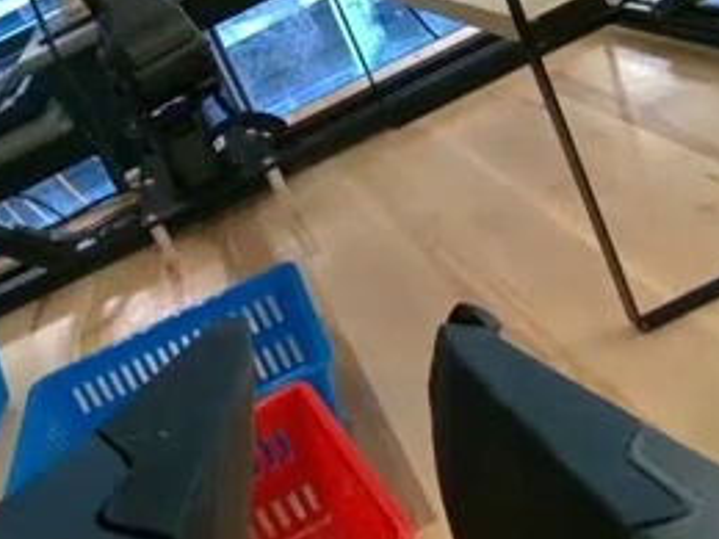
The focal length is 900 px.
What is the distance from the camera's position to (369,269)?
0.553 meters

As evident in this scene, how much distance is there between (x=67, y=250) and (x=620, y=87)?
462 mm

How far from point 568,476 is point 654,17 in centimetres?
70.7

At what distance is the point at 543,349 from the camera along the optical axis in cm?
41.8

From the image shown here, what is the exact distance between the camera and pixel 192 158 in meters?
0.742

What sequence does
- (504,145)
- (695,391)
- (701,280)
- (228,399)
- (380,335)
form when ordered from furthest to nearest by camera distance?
(504,145) > (380,335) > (701,280) > (695,391) > (228,399)

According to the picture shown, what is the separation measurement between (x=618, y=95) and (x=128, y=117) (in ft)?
1.237

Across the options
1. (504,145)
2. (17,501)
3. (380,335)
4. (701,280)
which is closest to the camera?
(17,501)

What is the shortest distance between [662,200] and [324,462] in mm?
248

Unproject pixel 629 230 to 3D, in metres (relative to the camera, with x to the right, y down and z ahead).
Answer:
(0.137, -0.021, 0.479)

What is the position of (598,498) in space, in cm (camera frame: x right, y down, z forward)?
(1.7, 1.6, 6.8)

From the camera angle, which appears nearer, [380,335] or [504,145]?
[380,335]

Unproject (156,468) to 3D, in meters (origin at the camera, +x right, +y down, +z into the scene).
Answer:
(-0.015, 0.015, 0.067)

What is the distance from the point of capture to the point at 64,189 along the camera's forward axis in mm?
1172

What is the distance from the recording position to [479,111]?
71.5cm

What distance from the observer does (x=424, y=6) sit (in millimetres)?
474

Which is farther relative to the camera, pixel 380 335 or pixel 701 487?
pixel 380 335

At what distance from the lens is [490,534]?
0.088 metres

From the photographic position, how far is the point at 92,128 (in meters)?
1.146

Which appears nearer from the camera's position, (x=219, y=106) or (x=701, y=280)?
(x=701, y=280)

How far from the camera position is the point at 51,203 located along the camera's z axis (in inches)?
46.41

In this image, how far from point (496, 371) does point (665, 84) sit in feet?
1.896

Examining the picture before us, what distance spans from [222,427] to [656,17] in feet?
2.332
